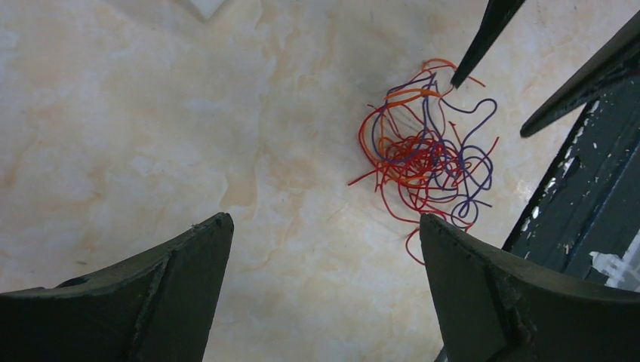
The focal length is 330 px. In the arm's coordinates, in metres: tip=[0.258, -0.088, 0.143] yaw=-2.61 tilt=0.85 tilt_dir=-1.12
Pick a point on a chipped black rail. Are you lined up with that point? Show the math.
Chipped black rail: at (589, 196)
Going straight down, the gripper lands at: (309, 199)
Gap right in the picture ≈ 0.288 m
Gap up in the picture ≈ 0.000 m
Picture right, in the arm's axes = (cos(yaw), sin(yaw)) = (cos(-2.61), sin(-2.61)) = (-0.862, -0.507)
Picture up, in the arm's axes = (-sin(yaw), cos(yaw)) = (0.507, -0.862)
Move = gap right * picture right + gap up * picture up = 0.288 * (-0.862, -0.507) + 0.000 * (0.507, -0.862) = (-0.248, -0.146) m
Goal = tip + move = (0.258, -0.088) + (-0.248, -0.146) = (0.010, -0.234) m
Length of the move = sqrt((-0.248)^2 + (-0.146)^2) = 0.288 m
Lined up (within 0.02 m)? 0.288 >= 0.02, so no
